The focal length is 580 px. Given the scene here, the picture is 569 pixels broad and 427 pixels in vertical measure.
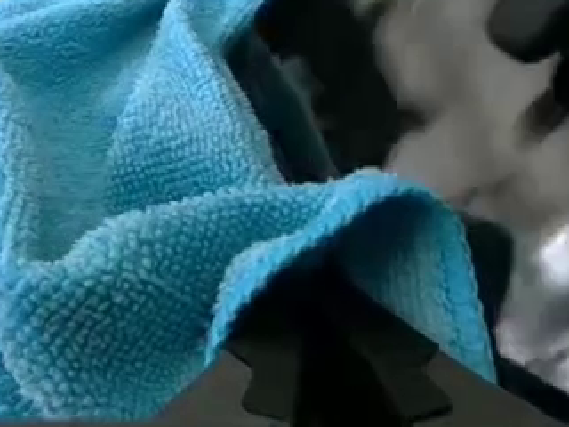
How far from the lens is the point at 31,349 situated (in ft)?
0.30

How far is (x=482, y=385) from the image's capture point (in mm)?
66

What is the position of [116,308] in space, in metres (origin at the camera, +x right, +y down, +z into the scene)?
(-0.028, 0.016, 0.095)

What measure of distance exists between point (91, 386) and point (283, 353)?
4.0 cm

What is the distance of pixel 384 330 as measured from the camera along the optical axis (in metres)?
0.08

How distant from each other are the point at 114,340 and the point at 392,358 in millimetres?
48

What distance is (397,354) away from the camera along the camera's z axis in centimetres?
7.3

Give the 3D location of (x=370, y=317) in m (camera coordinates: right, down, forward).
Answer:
(0.012, 0.015, 0.085)

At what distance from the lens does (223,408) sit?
0.198 feet

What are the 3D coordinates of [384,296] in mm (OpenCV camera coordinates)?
(16, 13, 93)

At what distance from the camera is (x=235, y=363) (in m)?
0.07

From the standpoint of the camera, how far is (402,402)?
0.06m

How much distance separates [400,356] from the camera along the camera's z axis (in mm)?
73

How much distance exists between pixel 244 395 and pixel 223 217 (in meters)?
0.04

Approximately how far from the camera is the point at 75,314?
0.305 feet
